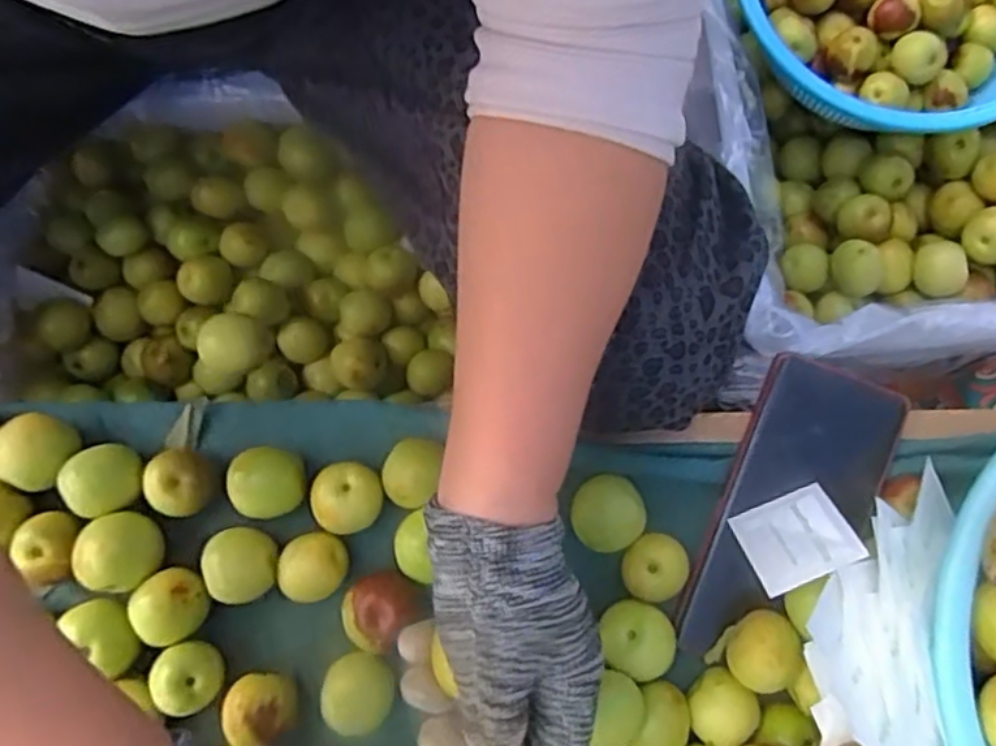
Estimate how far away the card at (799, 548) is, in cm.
40.6
